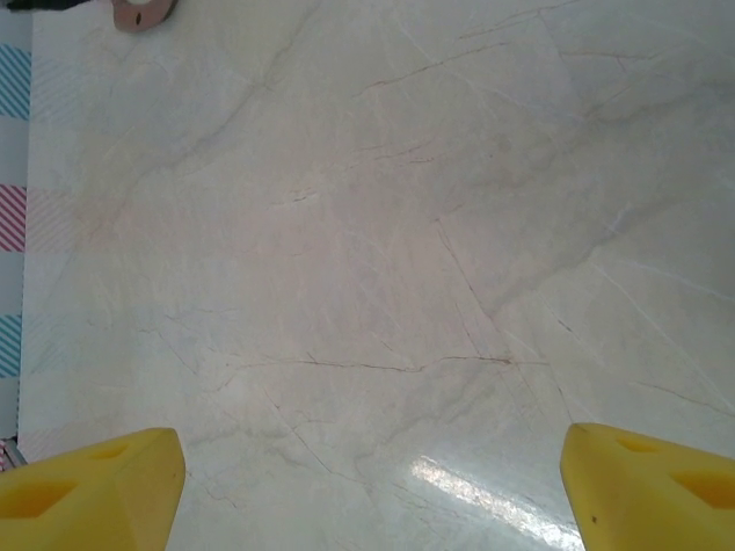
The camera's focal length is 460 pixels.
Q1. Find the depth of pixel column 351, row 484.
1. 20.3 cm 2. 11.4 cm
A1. 1

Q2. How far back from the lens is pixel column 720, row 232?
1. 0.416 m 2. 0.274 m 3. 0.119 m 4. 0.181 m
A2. 3

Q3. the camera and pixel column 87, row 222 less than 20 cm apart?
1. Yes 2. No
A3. 2

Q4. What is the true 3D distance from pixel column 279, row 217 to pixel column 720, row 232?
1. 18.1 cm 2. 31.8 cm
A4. 1

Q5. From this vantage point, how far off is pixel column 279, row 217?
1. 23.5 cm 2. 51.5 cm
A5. 1

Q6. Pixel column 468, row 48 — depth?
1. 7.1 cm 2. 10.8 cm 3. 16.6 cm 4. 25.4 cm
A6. 3

